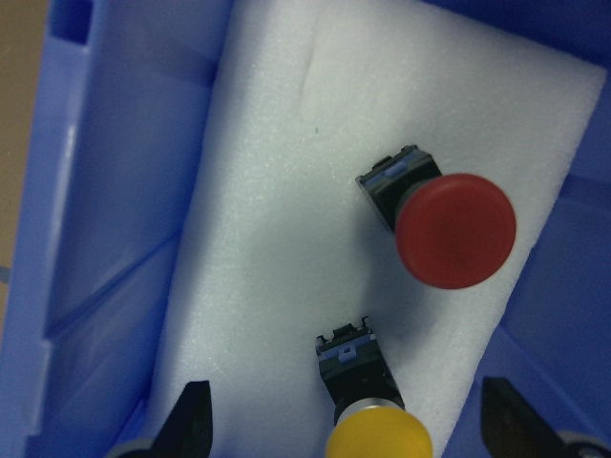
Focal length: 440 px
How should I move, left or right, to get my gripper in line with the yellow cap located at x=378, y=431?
Right
